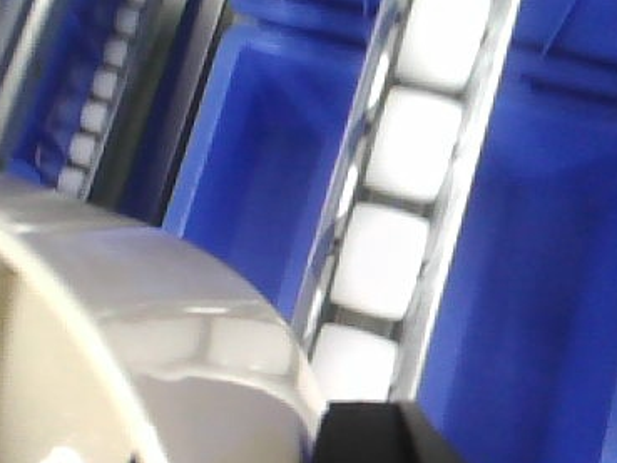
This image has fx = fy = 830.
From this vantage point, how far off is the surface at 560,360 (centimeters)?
70.9 cm
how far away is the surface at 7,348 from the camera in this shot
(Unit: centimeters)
15.8 cm
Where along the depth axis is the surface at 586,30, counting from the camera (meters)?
0.561 m
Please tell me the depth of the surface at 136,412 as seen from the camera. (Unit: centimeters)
7.6 cm
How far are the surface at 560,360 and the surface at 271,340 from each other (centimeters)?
63.5 cm
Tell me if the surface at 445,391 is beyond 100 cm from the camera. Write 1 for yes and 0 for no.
0
